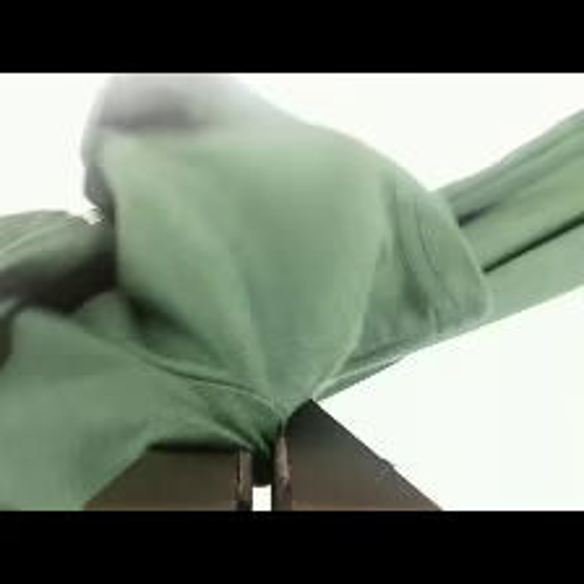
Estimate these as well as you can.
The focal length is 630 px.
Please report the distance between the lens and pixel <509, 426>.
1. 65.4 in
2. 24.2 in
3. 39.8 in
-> 2.
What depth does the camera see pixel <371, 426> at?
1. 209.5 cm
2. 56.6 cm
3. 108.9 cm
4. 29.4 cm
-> 2.
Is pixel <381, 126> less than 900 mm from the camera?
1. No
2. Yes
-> 2.
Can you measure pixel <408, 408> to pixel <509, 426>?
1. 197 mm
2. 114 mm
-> 2.
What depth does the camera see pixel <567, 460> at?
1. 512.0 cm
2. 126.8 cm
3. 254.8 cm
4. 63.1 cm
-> 4.
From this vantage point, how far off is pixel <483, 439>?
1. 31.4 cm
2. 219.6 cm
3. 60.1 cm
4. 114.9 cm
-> 3.
